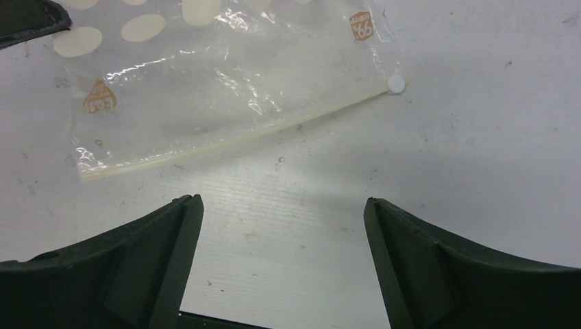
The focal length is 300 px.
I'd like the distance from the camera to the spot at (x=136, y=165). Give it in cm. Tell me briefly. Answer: The spot at (x=136, y=165) lies at roughly 30.2 centimeters from the camera.
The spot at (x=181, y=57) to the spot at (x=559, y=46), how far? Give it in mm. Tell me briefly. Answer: The estimated distance from the spot at (x=559, y=46) to the spot at (x=181, y=57) is 324 millimeters.
